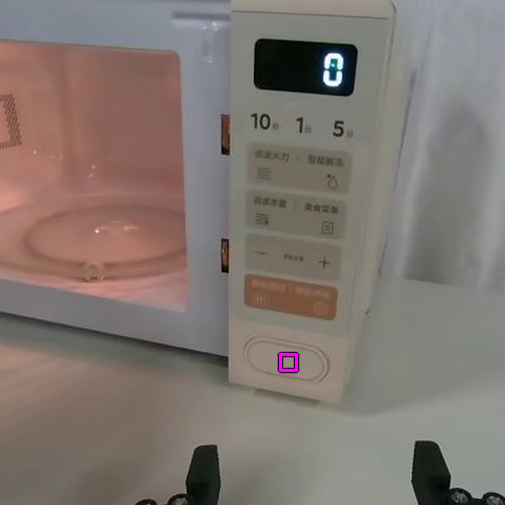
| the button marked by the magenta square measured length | 5.8cm |
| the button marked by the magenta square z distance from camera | 32.7cm |
